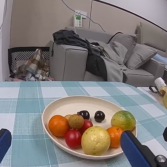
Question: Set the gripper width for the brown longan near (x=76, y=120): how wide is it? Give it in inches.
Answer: I'd say 1 in.

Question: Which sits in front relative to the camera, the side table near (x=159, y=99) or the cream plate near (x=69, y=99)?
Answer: the cream plate

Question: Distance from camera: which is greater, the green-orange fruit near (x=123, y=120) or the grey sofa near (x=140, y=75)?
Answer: The grey sofa is the farther one.

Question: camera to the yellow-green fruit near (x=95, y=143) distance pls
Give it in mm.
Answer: I'd say 174 mm.

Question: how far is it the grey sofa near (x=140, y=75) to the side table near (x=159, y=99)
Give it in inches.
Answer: It comes to 25 in.

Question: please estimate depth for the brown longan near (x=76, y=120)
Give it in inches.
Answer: Around 9 in.

